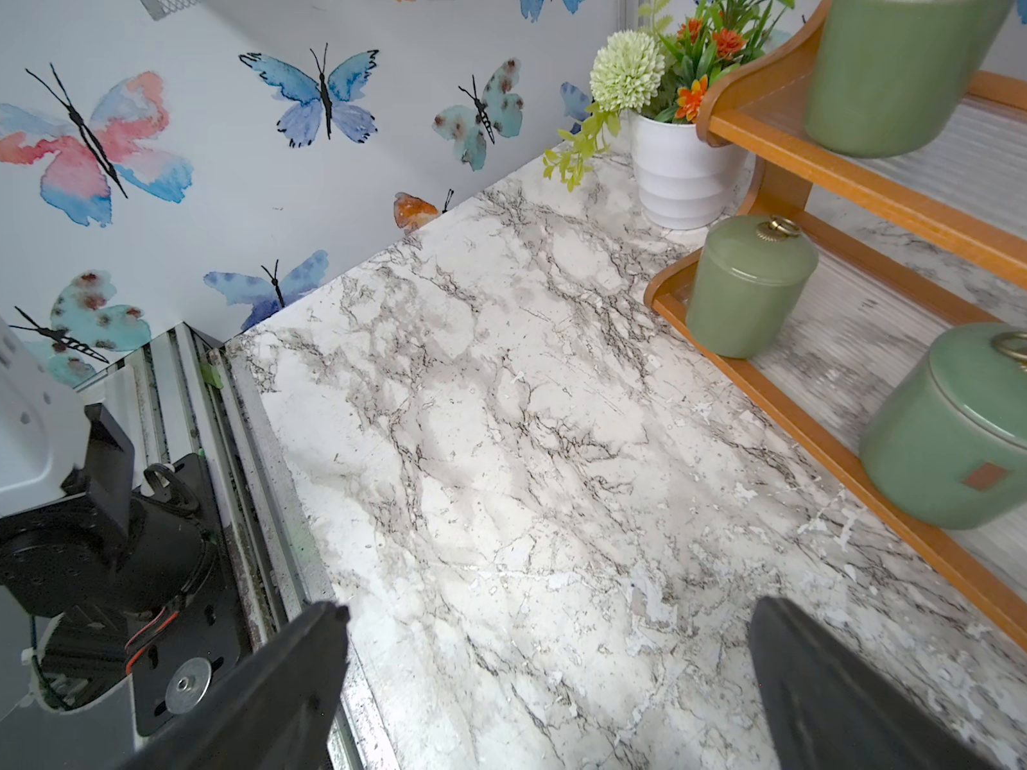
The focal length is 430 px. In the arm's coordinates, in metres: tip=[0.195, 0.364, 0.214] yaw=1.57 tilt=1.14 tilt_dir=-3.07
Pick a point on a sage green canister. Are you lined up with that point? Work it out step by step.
Sage green canister: at (1004, 415)
Where the gripper would land if it went straight down: (598, 706)
Error right in the picture ≈ 0.204 m
Error up in the picture ≈ 0.099 m
Picture right, in the arm's axes = (cos(yaw), sin(yaw)) = (cos(1.57), sin(1.57)) = (0.001, 1.000)
Picture up, in the arm's axes = (-sin(yaw), cos(yaw)) = (-1.000, 0.001)
Move = error right × picture right + error up × picture up = 0.204 × (0.001, 1.000) + 0.099 × (-1.000, 0.001) = (-0.099, 0.204) m
Goal = tip + move = (0.195, 0.364) + (-0.099, 0.204) = (0.096, 0.568) m
Distance to move = √((-0.099)² + 0.204²) = 0.227 m
Lined up (within 0.02 m)? 0.227 ≥ 0.02, so no
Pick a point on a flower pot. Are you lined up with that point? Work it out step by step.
Flower pot: at (687, 174)
Where the gripper would land if it went straight down: (598, 706)
Error right in the picture ≈ 0.114 m
Error up in the picture ≈ 0.369 m
Picture right, in the arm's axes = (cos(yaw), sin(yaw)) = (cos(1.57), sin(1.57)) = (0.001, 1.000)
Picture up, in the arm's axes = (-sin(yaw), cos(yaw)) = (-1.000, 0.001)
Move = error right × picture right + error up × picture up = 0.114 × (0.001, 1.000) + 0.369 × (-1.000, 0.001) = (-0.369, 0.114) m
Goal = tip + move = (0.195, 0.364) + (-0.369, 0.114) = (-0.174, 0.478) m
Distance to move = √((-0.369)² + 0.114²) = 0.386 m
Lined up (within 0.02 m)? 0.386 ≥ 0.02, so no
